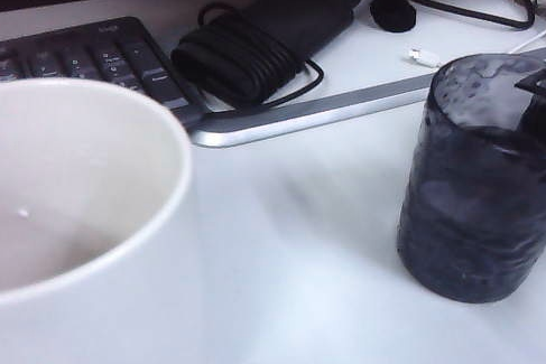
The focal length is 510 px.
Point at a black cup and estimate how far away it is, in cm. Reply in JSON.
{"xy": [516, 131], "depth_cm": 23.6}
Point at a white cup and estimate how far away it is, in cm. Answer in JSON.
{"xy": [84, 300], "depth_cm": 11.2}
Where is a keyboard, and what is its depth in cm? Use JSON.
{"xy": [114, 50], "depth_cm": 34.4}
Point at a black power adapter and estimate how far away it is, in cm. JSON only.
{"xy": [241, 56], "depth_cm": 34.0}
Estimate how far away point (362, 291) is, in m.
0.26
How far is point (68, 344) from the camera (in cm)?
11.9
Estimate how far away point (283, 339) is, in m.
0.23
